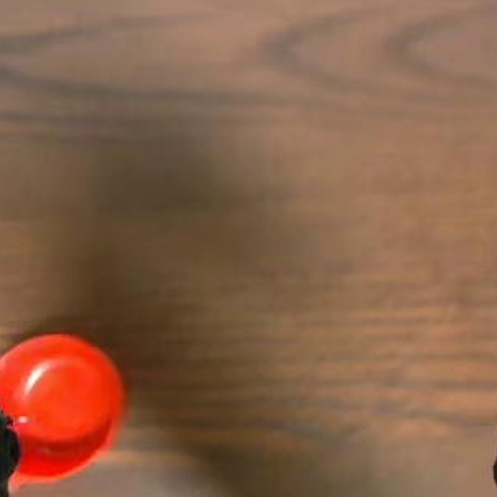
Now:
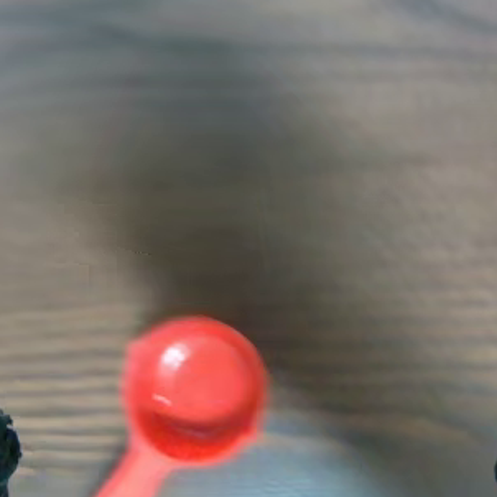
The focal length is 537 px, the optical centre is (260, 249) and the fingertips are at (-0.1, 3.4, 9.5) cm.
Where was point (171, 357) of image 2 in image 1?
[33, 377]
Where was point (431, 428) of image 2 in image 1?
[284, 441]
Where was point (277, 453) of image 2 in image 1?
[126, 468]
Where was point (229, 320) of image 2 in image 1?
[92, 340]
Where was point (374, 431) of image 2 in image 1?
[228, 445]
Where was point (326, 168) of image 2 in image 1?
[194, 200]
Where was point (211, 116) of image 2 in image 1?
[86, 151]
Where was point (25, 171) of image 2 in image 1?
out of view
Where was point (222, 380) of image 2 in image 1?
[83, 399]
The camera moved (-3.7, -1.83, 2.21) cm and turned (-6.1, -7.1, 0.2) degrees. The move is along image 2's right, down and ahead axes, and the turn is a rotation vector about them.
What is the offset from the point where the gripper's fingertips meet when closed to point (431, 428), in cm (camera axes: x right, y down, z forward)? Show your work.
Match in image 1: (284, 441)
Lens distortion: small
With the camera's turn undone = (284, 441) rotated by (6.1, 7.1, -0.2) degrees = (350, 380)
Shift in x = 350 - 431 = -81 px
Pixels from centre = 350 - 260 = 90 px
Depth = (focal length * move right - pixels from centre * move ahead) / shift = (537 * (-3.7) - 90 * 2.21) / (-81) = (-1986.9 - 198.9) / (-81) = -2185.8 / (-81) = 27.0 cm
Right of the camera = (x - centre x) * depth / focal length = (431 - 260) * 27.0 / 537 = 8.6 cm
Down from the camera = (y - centre y) * depth / focal length = (428 - 249) * 27.0 / 537 = 9.0 cm
Offset = (right, down, depth) - fingertips = (8.6, 9.0, 27.0) - (-0.1, 3.4, 9.5) = (8.7, 5.6, 17.5) cm
Between the fingers? no
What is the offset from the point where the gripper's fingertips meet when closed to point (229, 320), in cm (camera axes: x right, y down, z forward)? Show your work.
Match in image 1: (92, 340)
Lens distortion: small
With the camera's turn undone = (92, 340) rotated by (6.1, 7.1, -0.2) degrees = (164, 281)
Shift in x = 164 - 229 = -65 px
Pixels from centre = 164 - 260 = -96 px
Depth = (focal length * move right - pixels from centre * move ahead) / shift = (537 * (-3.7) - (-96) * 2.21) / (-65) = (-1986.9 - (-212.16)) / (-65) = -1774.74 / (-65) = 27.3 cm
Right of the camera = (x - centre x) * depth / focal length = (229 - 260) * 27.3 / 537 = -1.6 cm
Down from the camera = (y - centre y) * depth / focal length = (320 - 249) * 27.3 / 537 = 3.6 cm
Offset = (right, down, depth) - fingertips = (-1.6, 3.6, 27.3) - (-0.1, 3.4, 9.5) = (-1.5, 0.2, 17.8) cm
Between the fingers? no
